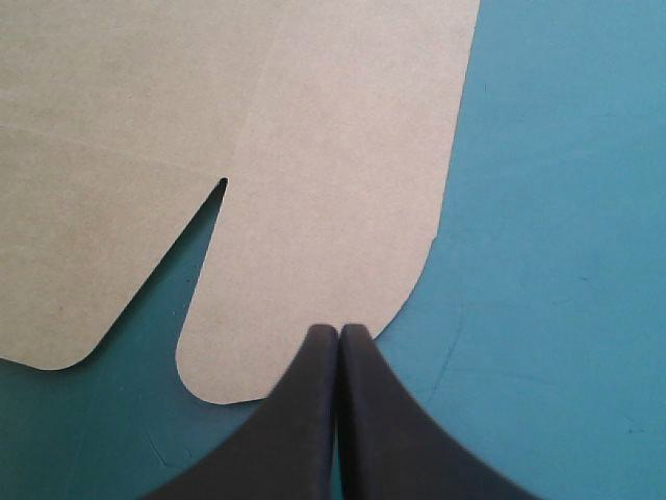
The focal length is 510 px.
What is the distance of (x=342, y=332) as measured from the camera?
113mm

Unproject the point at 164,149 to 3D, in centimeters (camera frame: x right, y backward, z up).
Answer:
(-7.8, -24.0, 3.5)

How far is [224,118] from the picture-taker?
0.246 metres

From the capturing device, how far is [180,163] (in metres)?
0.237

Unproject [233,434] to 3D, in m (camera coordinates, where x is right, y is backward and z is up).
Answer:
(-0.014, -0.075, -0.030)

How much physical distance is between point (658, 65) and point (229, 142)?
21.5 centimetres

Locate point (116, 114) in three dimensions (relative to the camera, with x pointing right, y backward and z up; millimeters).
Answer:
(-103, -247, 53)

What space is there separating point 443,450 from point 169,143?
205 mm

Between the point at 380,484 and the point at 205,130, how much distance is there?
20.7cm

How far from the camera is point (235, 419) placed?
20.5 cm

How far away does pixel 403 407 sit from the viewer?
0.083m

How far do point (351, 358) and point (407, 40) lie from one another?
20.9 centimetres

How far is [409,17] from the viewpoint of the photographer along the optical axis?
273mm

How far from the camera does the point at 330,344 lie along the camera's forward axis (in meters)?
0.105

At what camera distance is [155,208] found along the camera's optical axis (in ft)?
0.753

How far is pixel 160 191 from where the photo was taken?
0.763 feet
